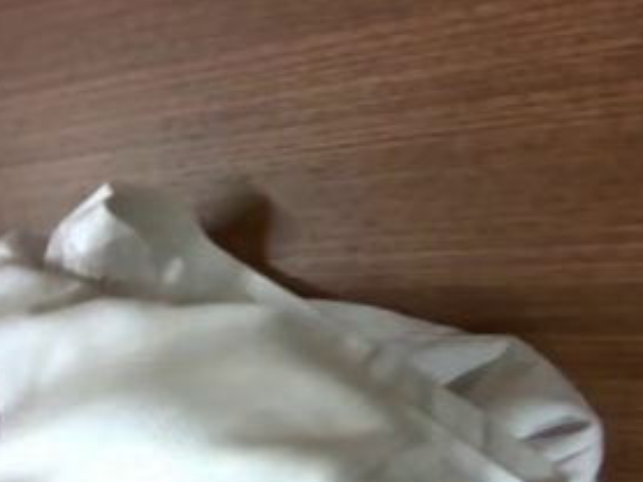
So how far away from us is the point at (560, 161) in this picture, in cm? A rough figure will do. Roughly 21 cm
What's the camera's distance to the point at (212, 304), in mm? Roughly 200 mm
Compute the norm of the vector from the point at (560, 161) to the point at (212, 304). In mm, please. Roughly 103 mm
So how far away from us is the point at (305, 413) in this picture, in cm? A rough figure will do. Roughly 18 cm
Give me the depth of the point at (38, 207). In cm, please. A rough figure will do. Roughly 28 cm
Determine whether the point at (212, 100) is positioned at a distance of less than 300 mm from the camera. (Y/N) Y
